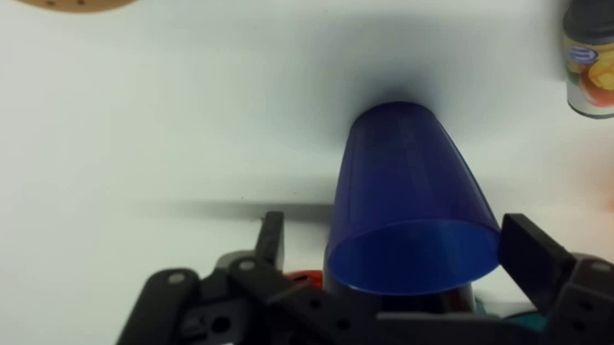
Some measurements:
Taking pixel (277,28) as the closer one, how much farther is pixel (189,265)?

About 204 mm.

Taking pixel (579,76) as the closer one, how much farther is pixel (604,211)?

About 124 mm.

Taking the tapered blue cup at (406,192) as the closer one, how much farther is pixel (103,98)?

About 55 mm.

Taking pixel (281,84) as the closer one, how much farther is pixel (101,340)?

About 401 mm.

